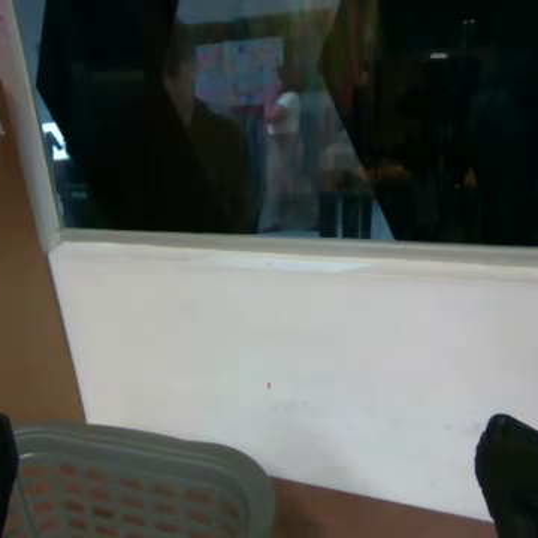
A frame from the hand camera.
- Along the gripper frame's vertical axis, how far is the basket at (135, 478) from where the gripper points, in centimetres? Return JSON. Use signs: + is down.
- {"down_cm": 29.8}
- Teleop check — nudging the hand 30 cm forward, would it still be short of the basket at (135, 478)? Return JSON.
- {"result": false}
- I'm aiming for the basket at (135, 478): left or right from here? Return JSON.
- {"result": "left"}
